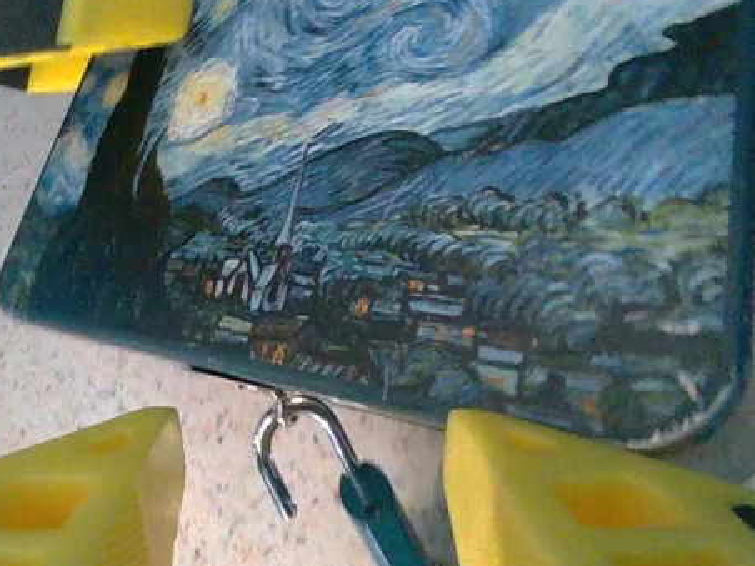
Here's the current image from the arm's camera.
> How far does the hand need to go straight ahead to be even with the swirl-painted box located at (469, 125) (centimetres)?
Around 3.6 cm to go.
> Would the hand remain short of the padlock following a 1 cm forward move along its axis?
yep
> Is it an upward or downward move in the gripper's image to point at the padlock?
Direction: down.
> In image space from the wrist cam, does the gripper go up or down toward the swirl-painted box?
Looks like up.
> How far laterally do the gripper fingers have to travel to be aligned with the padlock (centimetres)?
1.3 cm to the right, roughly.
> Which way should the end effector shift to line up with the swirl-painted box, left or right?
It's right for the swirl-painted box.
